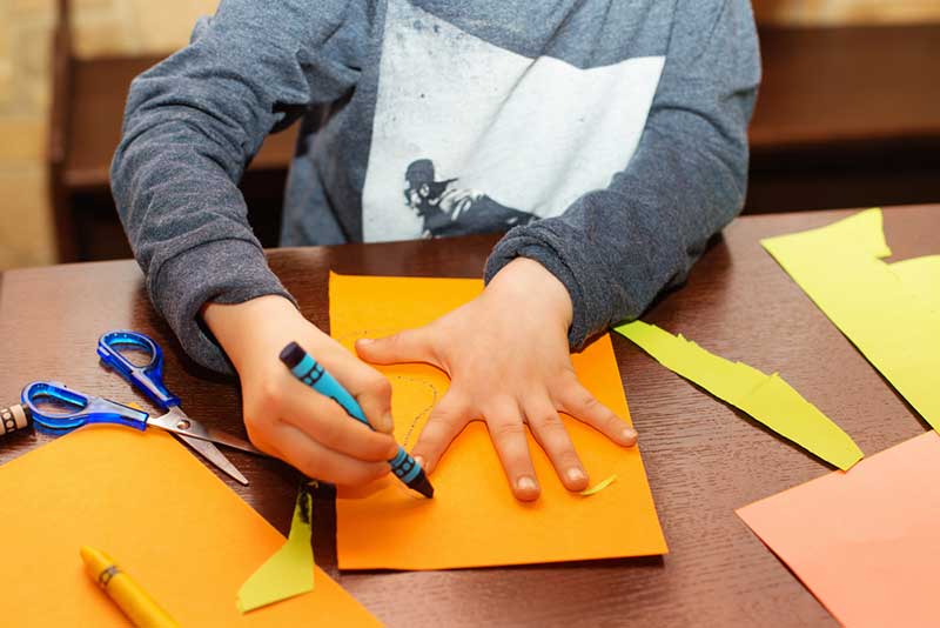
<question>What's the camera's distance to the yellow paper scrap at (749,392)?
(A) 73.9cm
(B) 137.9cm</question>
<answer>(A) 73.9cm</answer>
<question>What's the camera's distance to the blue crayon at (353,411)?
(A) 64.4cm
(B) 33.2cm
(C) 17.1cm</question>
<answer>(A) 64.4cm</answer>
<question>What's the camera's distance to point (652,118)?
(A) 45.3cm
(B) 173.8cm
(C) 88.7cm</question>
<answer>(C) 88.7cm</answer>
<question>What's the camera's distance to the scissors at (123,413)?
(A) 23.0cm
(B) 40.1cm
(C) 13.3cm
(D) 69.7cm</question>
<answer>(D) 69.7cm</answer>
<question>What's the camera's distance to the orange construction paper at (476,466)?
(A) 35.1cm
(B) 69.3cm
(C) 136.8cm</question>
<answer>(B) 69.3cm</answer>
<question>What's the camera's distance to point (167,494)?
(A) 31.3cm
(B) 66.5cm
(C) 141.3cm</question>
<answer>(B) 66.5cm</answer>
